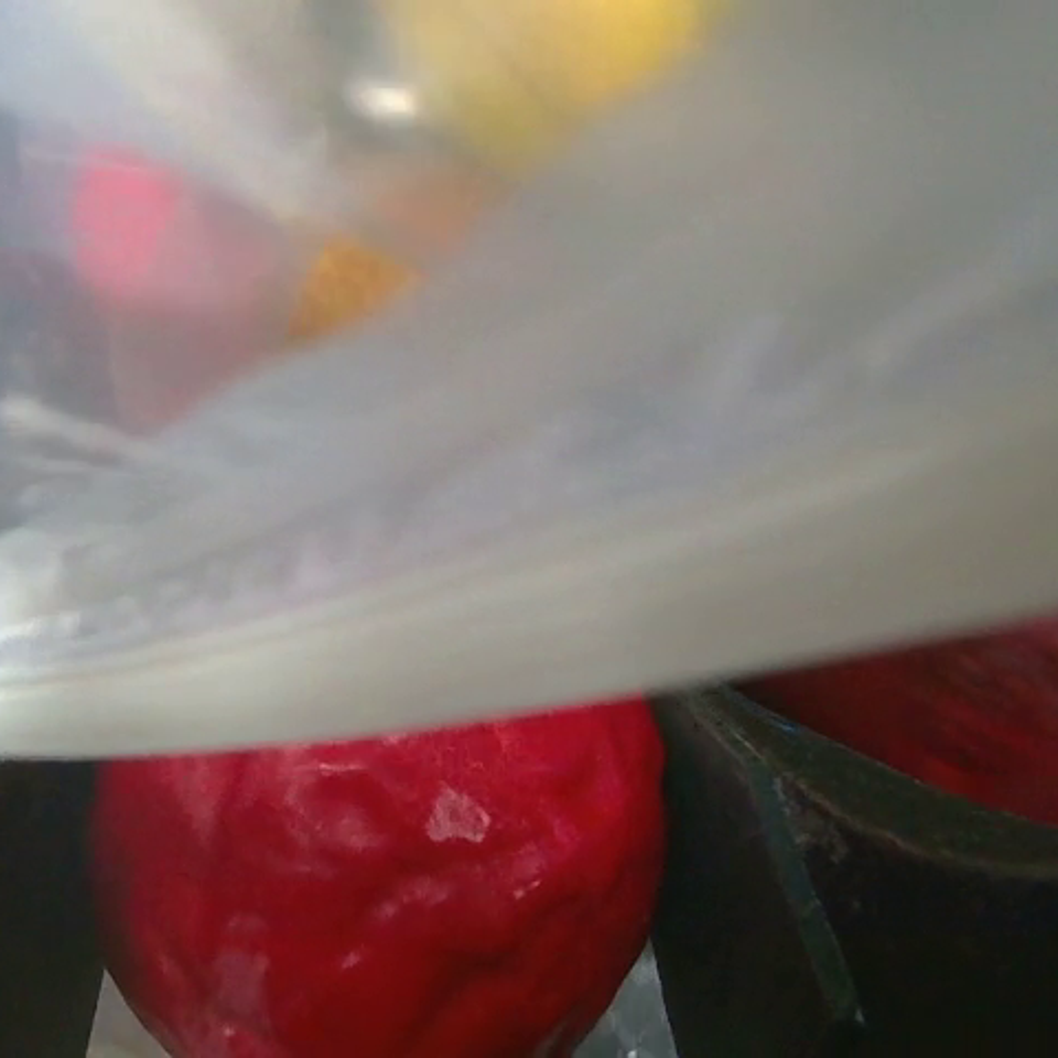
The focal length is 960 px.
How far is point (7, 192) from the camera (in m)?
0.192
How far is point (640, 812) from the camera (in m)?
0.102
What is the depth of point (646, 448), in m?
0.183
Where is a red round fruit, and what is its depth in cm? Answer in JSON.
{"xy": [375, 898], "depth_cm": 9.1}
